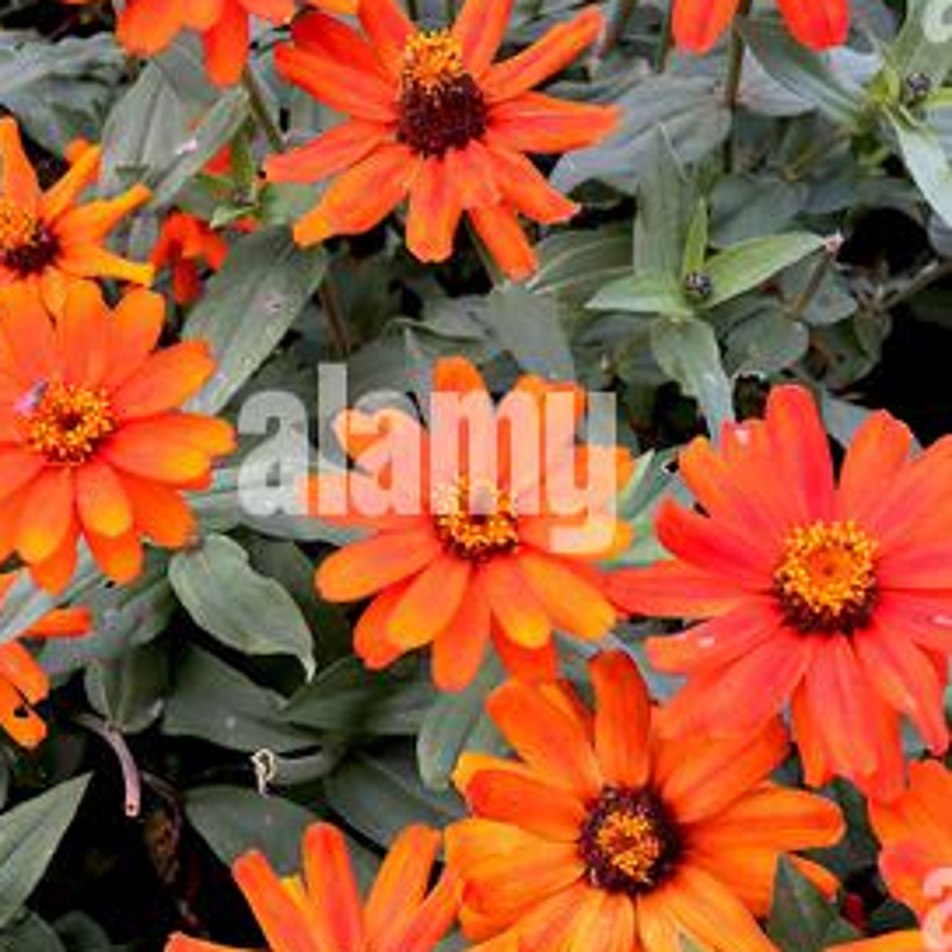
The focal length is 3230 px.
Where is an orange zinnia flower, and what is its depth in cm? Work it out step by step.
Location: (624, 838)
Endpoints: (456, 824), (834, 841)
Span in pixels = sqrt((834 - 456)**2 + (841 - 824)**2) = 378 px
True span ~ 5.9 cm
Distance from the camera = focal length * true span / span in pixels = 3230 * 5.9 / 378 = 50.4 cm
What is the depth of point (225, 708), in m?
0.586
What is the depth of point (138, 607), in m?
0.582
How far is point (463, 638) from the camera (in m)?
0.499
